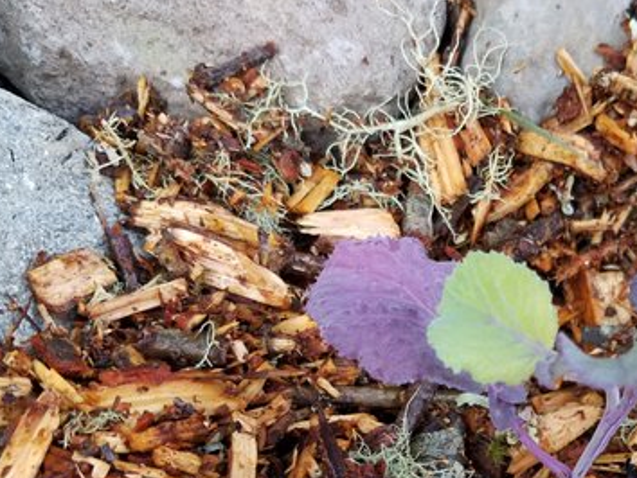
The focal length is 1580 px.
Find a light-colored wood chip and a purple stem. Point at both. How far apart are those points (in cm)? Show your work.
Light-colored wood chip: at (168, 394), depth ≈ 41.0 cm
Purple stem: at (585, 462), depth ≈ 39.5 cm
Gap in the image plane ≈ 10.9 cm
Depth gap = 41.0 - 39.5 = 1.5 cm
Distance = √(gap in the image plane² + depth gap²) = √(10.9² + 1.5²) = 11.0 cm
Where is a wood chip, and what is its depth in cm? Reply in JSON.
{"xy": [227, 268], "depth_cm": 43.1}
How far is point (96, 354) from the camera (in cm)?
41.2
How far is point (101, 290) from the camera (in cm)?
42.2
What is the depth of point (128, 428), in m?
0.401
